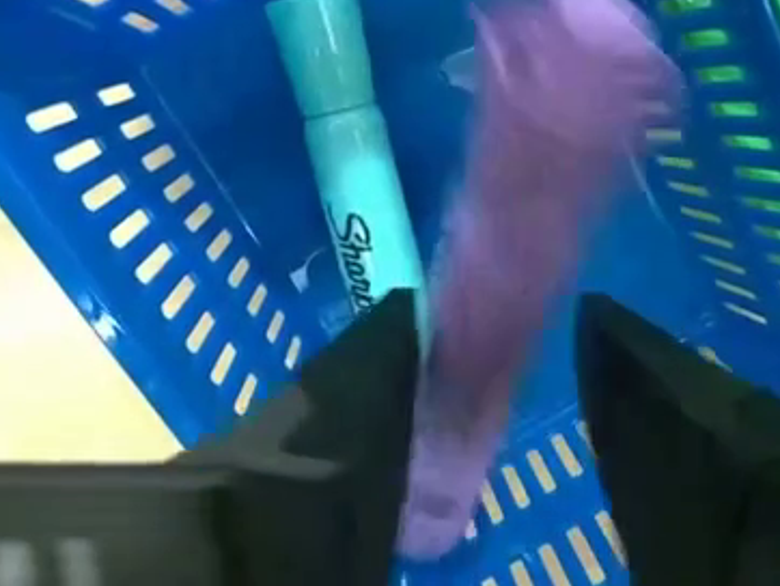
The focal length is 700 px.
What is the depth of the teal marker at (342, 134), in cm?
13.7
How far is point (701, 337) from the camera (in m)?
0.17
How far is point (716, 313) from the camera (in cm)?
17.3
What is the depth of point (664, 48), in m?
0.13
